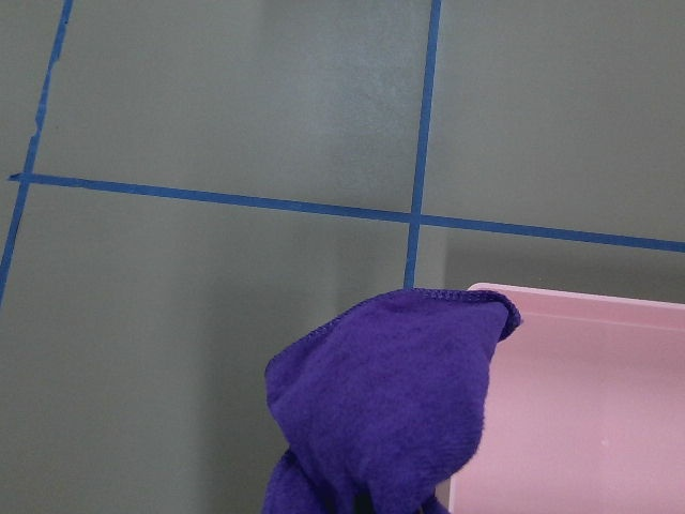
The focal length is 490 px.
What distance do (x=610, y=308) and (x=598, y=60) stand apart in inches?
11.07

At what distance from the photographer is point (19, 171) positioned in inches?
20.29

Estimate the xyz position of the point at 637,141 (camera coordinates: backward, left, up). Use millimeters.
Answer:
(-509, -302, 117)

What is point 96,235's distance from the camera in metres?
0.503

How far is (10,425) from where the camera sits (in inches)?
18.63

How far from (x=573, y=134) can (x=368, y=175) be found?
216mm

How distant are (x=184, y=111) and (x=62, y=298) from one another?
0.742 feet

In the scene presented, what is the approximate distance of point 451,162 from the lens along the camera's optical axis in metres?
0.508

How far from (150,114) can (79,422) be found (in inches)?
12.48

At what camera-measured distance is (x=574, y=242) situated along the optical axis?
0.492 meters

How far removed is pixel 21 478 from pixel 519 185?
0.561m

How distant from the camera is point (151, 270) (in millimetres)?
495

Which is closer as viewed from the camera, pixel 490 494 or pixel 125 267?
pixel 490 494

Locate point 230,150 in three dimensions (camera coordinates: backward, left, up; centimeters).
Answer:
(-51.5, 11.8, 10.9)

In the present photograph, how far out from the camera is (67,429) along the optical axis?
472mm

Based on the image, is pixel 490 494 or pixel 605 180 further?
pixel 605 180

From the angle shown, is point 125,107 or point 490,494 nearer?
point 490,494

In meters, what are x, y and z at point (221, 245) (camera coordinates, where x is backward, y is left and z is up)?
(-0.498, 0.124, 0.010)

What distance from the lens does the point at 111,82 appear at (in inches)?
20.86

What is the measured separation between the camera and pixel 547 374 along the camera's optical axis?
18.31 inches

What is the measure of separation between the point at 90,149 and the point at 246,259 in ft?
0.673
